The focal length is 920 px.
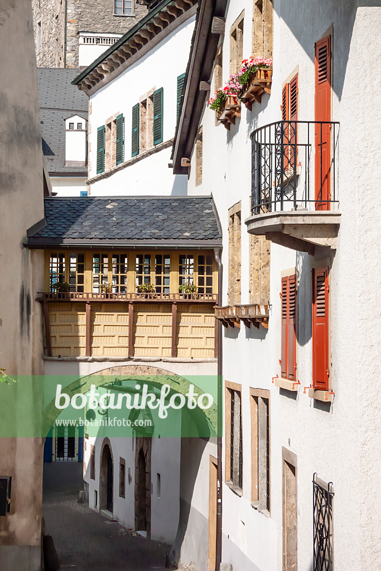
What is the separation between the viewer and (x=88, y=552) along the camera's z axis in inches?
1041

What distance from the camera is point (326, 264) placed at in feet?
33.5

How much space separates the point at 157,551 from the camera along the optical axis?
84.8 ft

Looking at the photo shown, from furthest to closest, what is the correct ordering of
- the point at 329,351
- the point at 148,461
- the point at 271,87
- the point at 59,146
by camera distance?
the point at 59,146, the point at 148,461, the point at 271,87, the point at 329,351

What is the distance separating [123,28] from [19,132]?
32.3m

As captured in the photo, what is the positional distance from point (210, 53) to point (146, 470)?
13.7 meters

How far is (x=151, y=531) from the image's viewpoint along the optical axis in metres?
27.5

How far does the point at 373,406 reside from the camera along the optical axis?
9023mm

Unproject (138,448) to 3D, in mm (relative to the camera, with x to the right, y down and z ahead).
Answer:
(-1708, 5315, 29938)

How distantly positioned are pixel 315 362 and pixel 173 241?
29.1 ft

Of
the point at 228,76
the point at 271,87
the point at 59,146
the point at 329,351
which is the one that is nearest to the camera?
the point at 329,351

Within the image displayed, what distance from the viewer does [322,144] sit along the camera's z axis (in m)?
10.2

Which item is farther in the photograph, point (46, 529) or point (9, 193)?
point (46, 529)

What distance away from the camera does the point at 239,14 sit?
17.0 m

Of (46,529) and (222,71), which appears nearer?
(222,71)

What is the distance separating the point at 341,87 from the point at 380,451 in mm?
3779

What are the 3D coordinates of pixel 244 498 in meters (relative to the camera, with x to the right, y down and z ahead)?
(0.92, 3.60, 15.56)

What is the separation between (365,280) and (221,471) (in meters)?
9.68

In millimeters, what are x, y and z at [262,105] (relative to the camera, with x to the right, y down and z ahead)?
(1159, -2898, 14805)

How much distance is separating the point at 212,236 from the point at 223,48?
3.91 meters

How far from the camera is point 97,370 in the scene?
19203 mm

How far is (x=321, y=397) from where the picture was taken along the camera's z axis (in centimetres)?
1019

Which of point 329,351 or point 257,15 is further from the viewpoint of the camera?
point 257,15
